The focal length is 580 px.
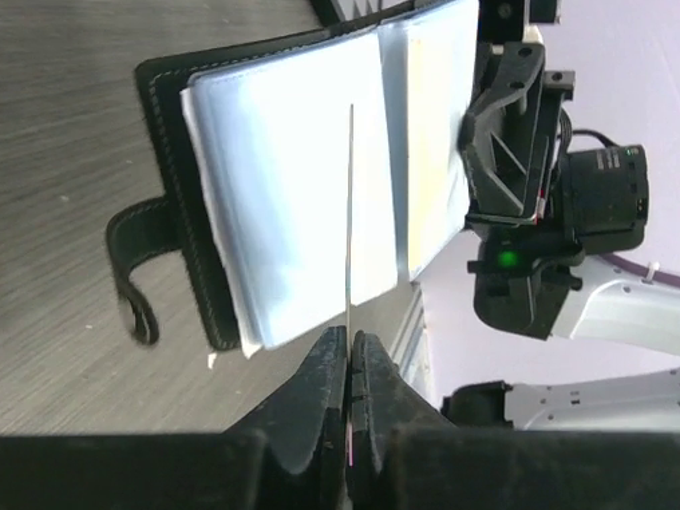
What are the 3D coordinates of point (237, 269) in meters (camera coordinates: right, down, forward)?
(-0.032, 0.005, 0.181)

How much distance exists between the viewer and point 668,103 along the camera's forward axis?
2.240 feet

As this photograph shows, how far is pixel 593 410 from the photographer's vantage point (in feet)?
1.66

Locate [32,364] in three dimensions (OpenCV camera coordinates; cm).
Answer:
(-11.3, 4.0, 21.3)

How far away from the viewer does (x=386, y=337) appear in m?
0.69

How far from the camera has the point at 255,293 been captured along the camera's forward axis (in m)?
0.19

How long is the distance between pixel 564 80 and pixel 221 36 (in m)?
0.20

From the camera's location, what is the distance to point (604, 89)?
69.8 cm

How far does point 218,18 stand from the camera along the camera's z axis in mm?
350

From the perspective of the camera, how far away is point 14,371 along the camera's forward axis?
0.21 meters

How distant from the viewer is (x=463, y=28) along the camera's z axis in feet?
0.72

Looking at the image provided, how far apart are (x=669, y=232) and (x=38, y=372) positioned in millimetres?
747

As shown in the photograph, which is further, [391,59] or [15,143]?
[15,143]

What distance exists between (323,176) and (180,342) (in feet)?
0.51

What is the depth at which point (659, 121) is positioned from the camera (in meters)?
0.69

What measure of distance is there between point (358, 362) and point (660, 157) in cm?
72.1

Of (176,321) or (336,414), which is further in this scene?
(176,321)

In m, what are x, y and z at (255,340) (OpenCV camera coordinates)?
(-0.029, 0.029, 0.197)

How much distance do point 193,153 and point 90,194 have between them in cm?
10.4

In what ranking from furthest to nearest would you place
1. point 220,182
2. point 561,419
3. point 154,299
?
1. point 561,419
2. point 154,299
3. point 220,182

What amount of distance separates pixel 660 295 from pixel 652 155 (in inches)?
14.55

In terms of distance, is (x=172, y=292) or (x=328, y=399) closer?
(x=328, y=399)

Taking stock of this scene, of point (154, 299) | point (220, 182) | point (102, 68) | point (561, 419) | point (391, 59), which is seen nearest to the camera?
point (220, 182)
